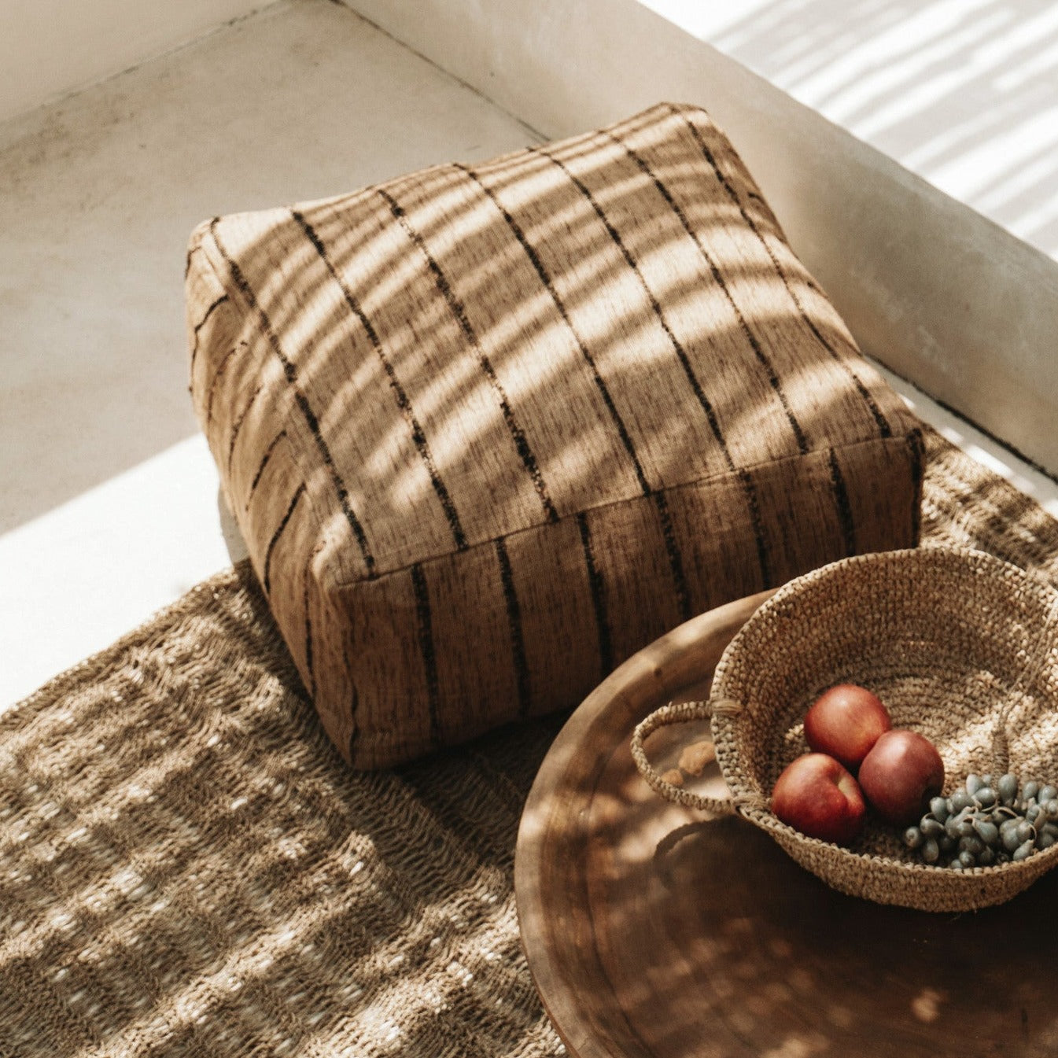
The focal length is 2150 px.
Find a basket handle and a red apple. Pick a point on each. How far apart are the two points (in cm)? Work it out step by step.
Basket handle: pixel (652, 772), depth ≈ 160.9 cm
Red apple: pixel (901, 775), depth ≈ 160.8 cm
Offset in the image plane ≈ 18.6 cm
Depth offset = 160.9 - 160.8 = 0.1 cm
Distance = √(offset in the image plane² + depth offset²) = √(18.6² + 0.1²) = 18.6 cm
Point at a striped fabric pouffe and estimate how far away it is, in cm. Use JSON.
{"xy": [531, 422], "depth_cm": 194.5}
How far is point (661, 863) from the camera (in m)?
1.63
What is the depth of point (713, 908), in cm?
159.8
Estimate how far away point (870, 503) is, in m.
1.97
